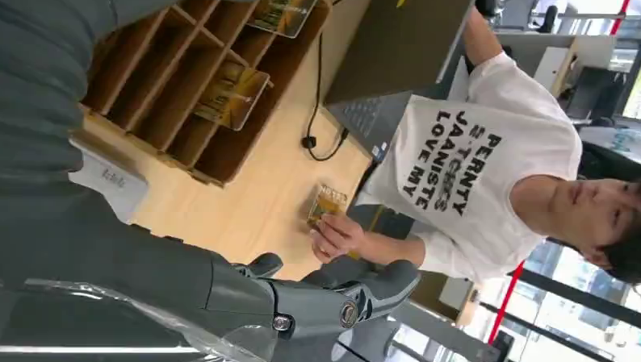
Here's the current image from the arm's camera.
The distance from the camera to point x=564, y=297 is 407cm.
The card @ x=327, y=204 sits deeper in the scene than point x=238, y=54, by 34cm.
Comparing point x=237, y=16 with point x=352, y=12, the object at greater depth is point x=352, y=12.
From the lens, point x=549, y=297 is about 412cm away.
In this image, the depth of point x=204, y=156 is roughly 31cm.
The depth at point x=236, y=73 is 29cm.
From the card @ x=327, y=204 to point x=236, y=73 it is 39cm.
